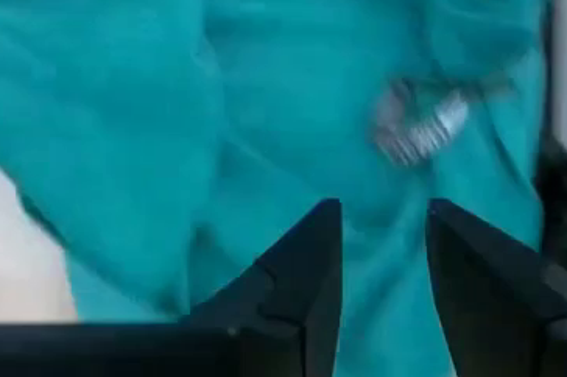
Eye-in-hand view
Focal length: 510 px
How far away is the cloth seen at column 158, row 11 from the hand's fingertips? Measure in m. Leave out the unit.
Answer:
0.176
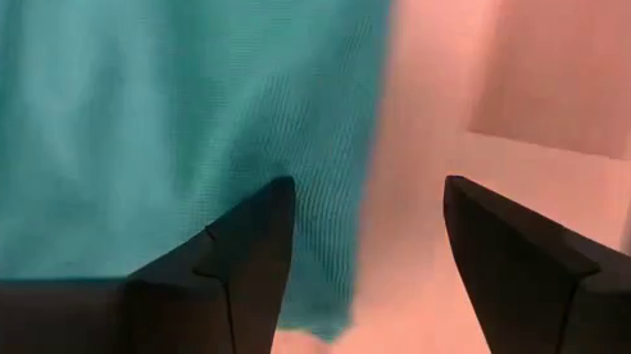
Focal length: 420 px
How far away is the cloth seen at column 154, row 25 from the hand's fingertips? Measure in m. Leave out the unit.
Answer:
0.077
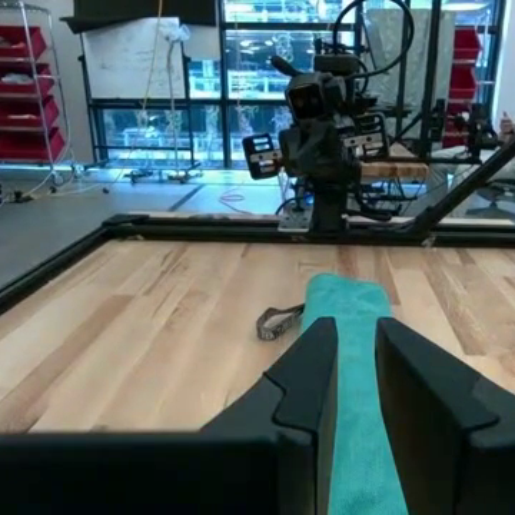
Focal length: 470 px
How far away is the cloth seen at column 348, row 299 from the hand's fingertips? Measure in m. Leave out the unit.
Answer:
0.419
